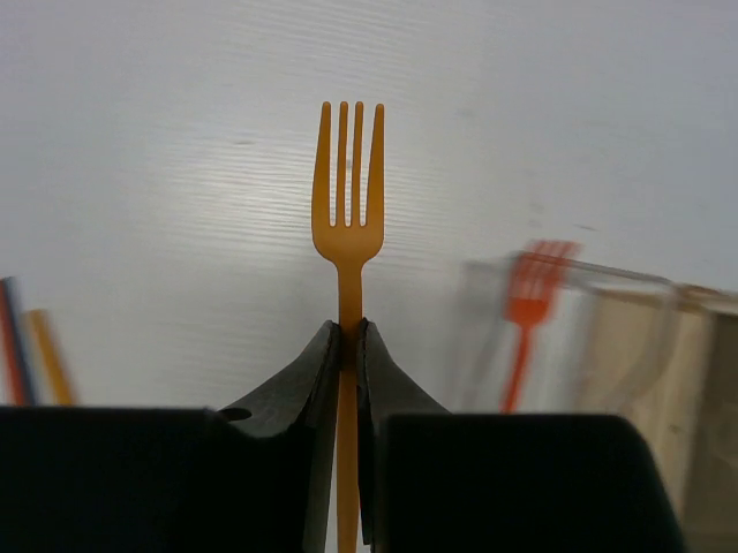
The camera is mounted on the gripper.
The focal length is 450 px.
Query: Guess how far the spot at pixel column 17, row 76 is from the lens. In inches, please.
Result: 8.9 inches
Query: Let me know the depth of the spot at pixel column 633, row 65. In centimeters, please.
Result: 26.2 centimeters
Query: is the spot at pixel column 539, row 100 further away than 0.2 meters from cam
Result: Yep
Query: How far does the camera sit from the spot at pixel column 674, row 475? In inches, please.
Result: 11.0 inches
